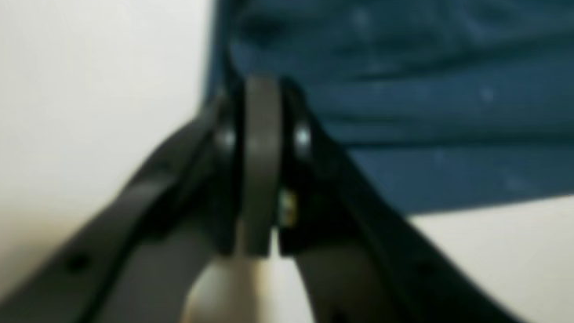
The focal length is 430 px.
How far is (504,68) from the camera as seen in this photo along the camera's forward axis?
14.9 centimetres

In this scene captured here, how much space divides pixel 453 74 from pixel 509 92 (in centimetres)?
2.6

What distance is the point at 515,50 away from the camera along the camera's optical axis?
14.9cm

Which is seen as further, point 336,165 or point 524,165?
point 524,165

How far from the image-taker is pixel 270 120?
97mm

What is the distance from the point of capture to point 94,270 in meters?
0.060

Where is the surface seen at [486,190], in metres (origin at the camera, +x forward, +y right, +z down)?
(0.160, 0.071, 0.010)

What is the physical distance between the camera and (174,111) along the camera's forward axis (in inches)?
4.79

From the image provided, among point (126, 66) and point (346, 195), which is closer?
point (346, 195)

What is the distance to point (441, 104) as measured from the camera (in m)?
0.141

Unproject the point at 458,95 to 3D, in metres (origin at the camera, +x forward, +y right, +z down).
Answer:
(0.143, 0.055, -0.022)

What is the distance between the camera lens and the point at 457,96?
143mm

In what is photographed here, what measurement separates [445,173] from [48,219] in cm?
12.8

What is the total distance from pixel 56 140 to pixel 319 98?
0.078 metres

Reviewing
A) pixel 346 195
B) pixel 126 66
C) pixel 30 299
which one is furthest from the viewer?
pixel 126 66

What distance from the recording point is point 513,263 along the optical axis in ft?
0.562

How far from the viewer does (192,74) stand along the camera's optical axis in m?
0.120

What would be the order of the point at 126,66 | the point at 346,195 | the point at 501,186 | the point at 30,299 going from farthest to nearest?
the point at 501,186
the point at 126,66
the point at 346,195
the point at 30,299

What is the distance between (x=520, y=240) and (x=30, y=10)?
181mm

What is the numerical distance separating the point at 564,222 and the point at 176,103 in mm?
152

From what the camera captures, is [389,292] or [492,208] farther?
[492,208]

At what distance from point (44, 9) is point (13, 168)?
45mm

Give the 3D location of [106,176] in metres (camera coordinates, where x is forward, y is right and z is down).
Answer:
(0.121, -0.053, 0.004)
